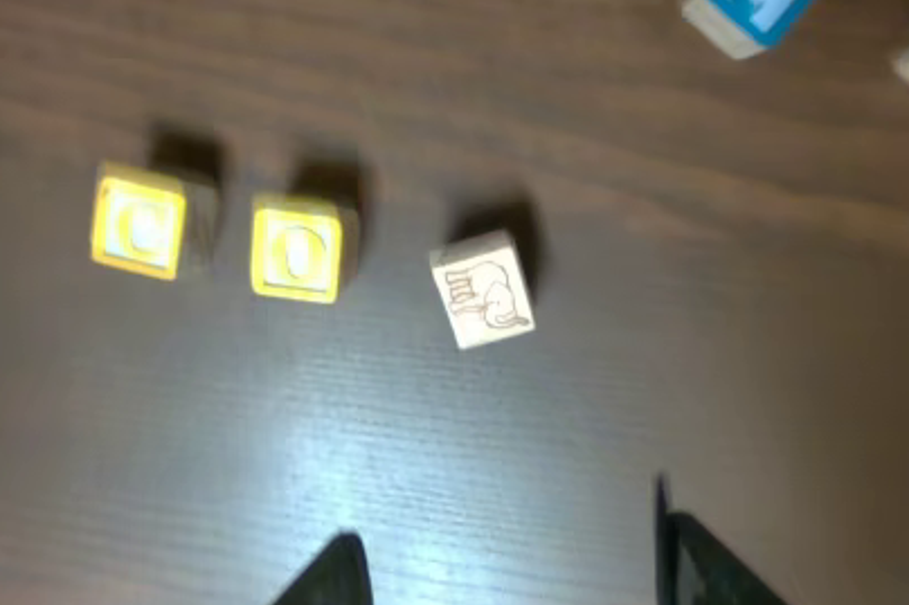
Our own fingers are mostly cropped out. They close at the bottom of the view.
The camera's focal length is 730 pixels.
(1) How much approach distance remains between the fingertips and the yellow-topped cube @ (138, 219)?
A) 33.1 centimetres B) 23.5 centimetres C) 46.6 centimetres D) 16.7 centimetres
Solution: D) 16.7 centimetres
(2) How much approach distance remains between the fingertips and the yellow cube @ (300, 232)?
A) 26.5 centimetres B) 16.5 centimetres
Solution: B) 16.5 centimetres
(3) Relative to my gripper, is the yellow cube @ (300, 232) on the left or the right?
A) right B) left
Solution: B) left
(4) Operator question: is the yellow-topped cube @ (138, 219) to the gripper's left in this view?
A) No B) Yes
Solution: B) Yes
